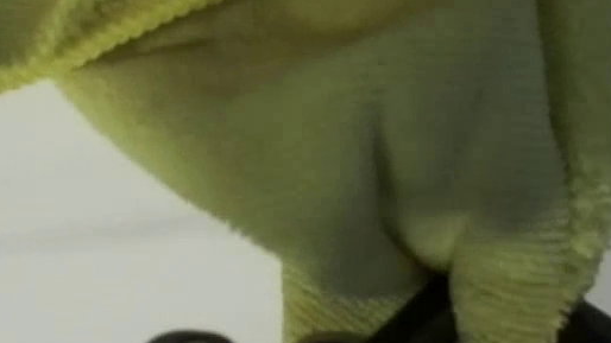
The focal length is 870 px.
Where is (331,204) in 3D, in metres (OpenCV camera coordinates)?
(0.004, 0.005, 0.143)

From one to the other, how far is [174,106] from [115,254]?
4.68 inches

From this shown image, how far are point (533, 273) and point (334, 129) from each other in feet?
0.13

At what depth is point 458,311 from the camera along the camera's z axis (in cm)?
13.9

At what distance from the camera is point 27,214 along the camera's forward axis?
251 millimetres

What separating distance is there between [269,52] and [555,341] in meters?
0.07

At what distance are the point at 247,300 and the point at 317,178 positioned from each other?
0.411 ft

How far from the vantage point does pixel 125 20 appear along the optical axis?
0.489 ft

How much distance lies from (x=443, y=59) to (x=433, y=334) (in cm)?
4.3

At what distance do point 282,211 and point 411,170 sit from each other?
0.02 metres

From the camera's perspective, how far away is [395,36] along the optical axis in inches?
5.40

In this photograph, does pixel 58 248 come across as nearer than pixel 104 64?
No

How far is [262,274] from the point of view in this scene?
0.25 metres

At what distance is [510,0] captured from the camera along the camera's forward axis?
136 mm

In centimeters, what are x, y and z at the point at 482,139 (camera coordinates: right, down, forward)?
(2.8, -0.5, 13.8)

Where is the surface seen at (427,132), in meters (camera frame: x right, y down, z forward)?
(0.019, -0.006, 0.138)

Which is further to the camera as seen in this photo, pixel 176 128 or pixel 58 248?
pixel 58 248

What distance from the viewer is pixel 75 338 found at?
28.0 cm

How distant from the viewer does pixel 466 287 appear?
0.455 feet

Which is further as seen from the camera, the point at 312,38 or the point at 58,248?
the point at 58,248

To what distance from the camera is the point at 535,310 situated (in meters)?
0.14
